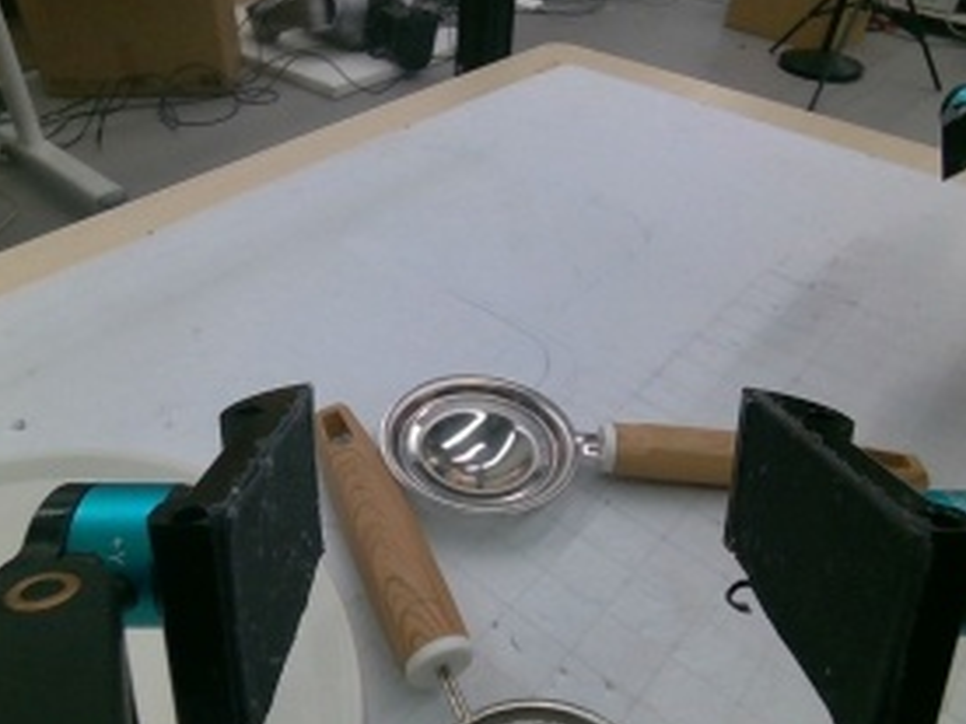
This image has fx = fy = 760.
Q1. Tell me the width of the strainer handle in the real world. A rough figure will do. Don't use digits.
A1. Twenty-two millimetres

